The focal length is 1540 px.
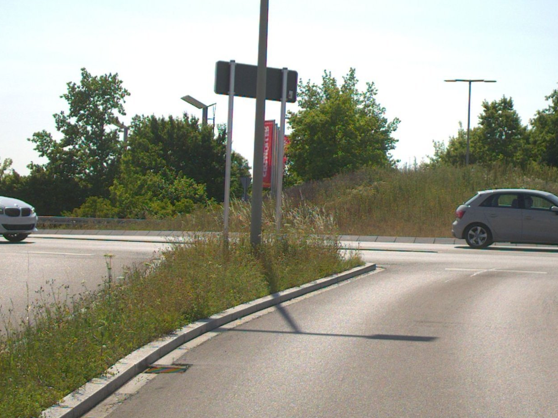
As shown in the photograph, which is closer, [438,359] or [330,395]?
[330,395]

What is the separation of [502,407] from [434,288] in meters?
10.3

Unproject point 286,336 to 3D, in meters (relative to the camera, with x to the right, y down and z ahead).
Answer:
(0.06, 1.15, 14.04)

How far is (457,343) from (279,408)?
4.32 meters

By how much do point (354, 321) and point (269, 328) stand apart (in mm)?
1215

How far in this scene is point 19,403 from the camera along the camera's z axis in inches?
342

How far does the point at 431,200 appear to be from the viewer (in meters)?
48.3

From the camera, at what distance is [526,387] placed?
36.1ft

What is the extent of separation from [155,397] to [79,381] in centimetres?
52

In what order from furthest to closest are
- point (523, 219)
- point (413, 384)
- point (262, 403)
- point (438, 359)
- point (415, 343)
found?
1. point (523, 219)
2. point (415, 343)
3. point (438, 359)
4. point (413, 384)
5. point (262, 403)

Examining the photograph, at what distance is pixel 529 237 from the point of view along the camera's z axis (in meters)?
35.6

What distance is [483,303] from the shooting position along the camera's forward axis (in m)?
18.0

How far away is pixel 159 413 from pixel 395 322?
249 inches

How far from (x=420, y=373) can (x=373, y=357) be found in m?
0.96

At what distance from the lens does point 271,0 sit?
879 inches

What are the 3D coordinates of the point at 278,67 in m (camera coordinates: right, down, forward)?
(-0.01, -2.05, 22.42)

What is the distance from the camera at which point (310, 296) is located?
18443 millimetres

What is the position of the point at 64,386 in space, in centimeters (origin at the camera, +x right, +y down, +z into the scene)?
(-135, 111, 978)

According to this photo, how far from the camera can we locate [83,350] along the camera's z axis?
1047 cm

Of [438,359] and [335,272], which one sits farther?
[335,272]

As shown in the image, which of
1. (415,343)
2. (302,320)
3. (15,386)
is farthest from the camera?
(302,320)

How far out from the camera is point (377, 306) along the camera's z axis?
17282 mm

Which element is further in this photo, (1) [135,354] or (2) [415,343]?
(2) [415,343]
